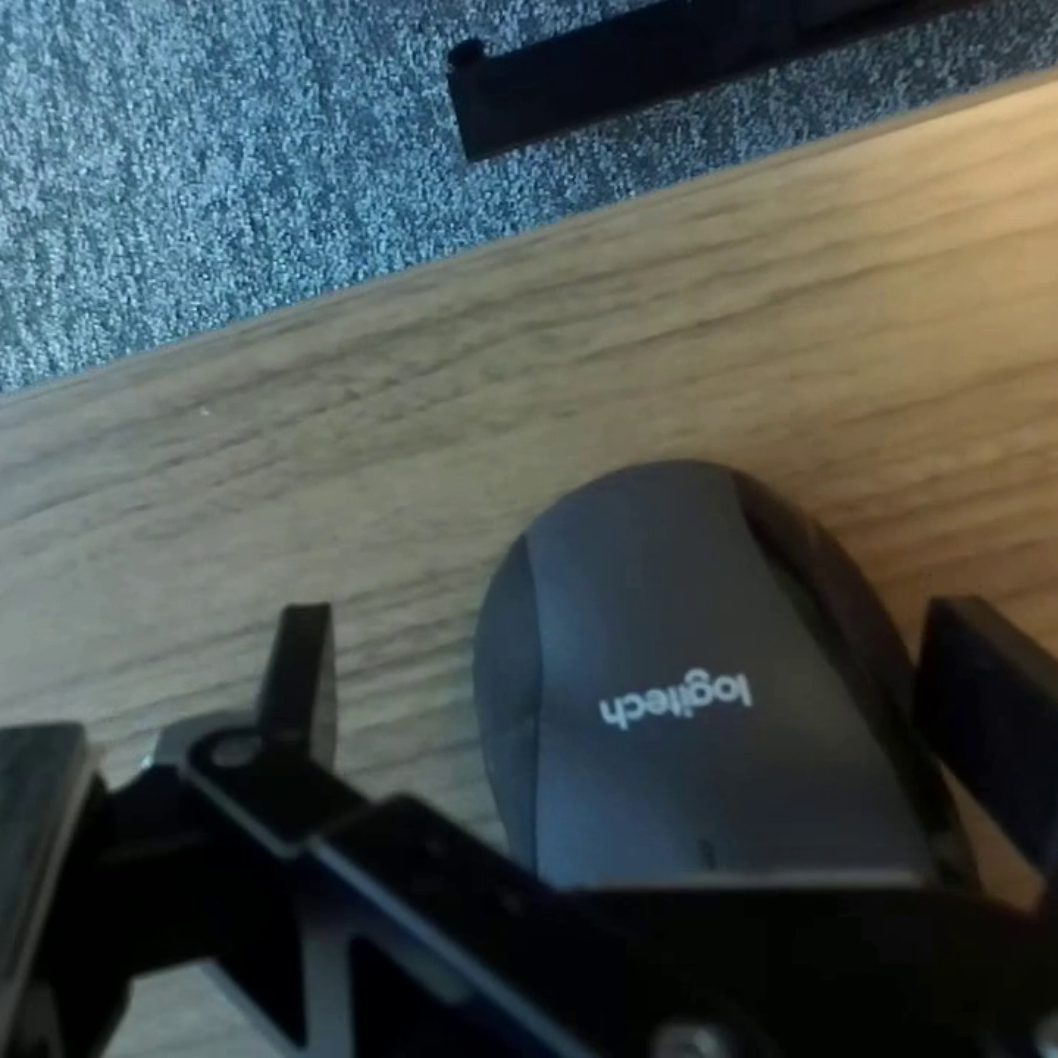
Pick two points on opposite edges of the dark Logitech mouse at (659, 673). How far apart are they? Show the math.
Actual size ≈ 6.5 cm
Edges: (473, 673), (911, 673)
Apparent size = 911 − 473 = 438 px
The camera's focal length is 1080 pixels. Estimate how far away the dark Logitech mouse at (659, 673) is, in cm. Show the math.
Depth = focal length × actual size / apparent size = 1080 × 6.5 / 438 = 16.0 cm
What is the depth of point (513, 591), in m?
0.17
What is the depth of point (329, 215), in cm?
94.2
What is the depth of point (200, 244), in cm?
96.7
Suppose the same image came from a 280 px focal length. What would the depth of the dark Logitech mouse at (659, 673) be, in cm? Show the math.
Depth = focal length × actual size / apparent size = 280 × 6.5 / 438 = 4.2 cm
